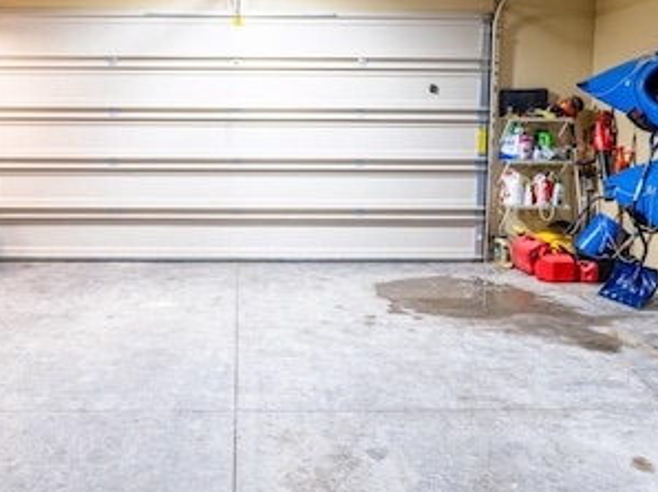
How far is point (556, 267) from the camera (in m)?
5.211
